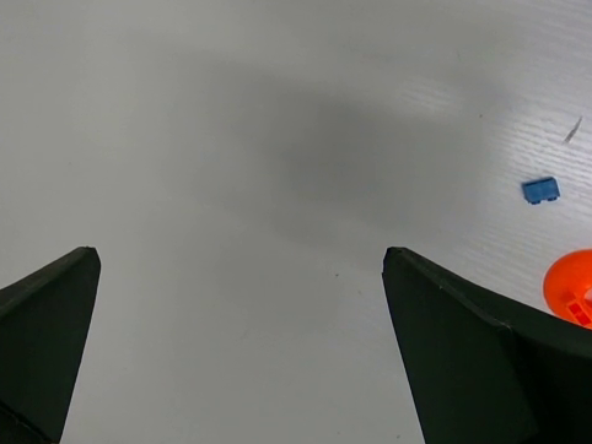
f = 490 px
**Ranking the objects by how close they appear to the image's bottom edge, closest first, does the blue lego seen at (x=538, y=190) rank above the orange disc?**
no

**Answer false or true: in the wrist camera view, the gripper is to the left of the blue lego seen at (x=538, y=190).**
true

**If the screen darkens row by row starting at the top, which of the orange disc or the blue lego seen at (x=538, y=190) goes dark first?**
the blue lego

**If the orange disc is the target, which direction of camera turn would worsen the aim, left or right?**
left

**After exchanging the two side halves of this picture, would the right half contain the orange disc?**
no

